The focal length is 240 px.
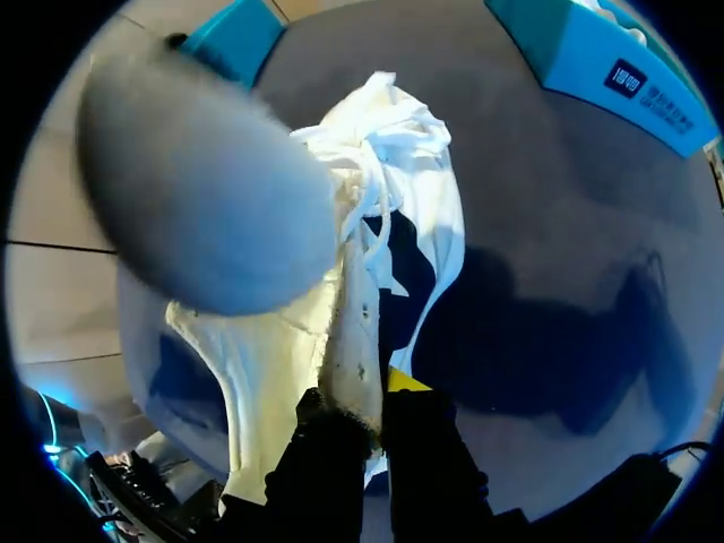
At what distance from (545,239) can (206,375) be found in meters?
0.424

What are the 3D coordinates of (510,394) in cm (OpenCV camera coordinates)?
(11.5, 10.0, 16.4)

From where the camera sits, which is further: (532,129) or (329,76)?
(329,76)

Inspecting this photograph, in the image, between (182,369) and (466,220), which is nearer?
(466,220)

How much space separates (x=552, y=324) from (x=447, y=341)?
0.312ft

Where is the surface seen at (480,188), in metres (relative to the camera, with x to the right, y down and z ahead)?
(0.087, -0.076, 0.178)

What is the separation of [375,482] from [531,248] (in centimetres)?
27.9

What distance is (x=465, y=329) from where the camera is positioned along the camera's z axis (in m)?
0.178

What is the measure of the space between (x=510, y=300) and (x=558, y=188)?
11.5cm

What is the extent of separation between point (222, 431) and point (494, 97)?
55.1cm

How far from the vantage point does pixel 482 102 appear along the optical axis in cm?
17.5

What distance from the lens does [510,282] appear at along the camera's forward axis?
17.0 cm

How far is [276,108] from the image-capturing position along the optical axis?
0.234 m

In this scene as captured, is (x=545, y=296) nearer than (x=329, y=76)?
Yes

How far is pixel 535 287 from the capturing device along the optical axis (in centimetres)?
16.4

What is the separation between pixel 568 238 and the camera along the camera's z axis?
15.7 cm

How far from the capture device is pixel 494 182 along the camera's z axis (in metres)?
0.174

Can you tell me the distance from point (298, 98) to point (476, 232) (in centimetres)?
26.6

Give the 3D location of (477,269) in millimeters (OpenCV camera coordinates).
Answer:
(80, -7, 177)

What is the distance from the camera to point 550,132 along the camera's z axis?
0.158 m

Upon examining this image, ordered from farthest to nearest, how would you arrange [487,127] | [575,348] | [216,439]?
[216,439] → [487,127] → [575,348]

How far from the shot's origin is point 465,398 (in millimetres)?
174

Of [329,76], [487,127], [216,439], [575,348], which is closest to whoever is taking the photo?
[575,348]
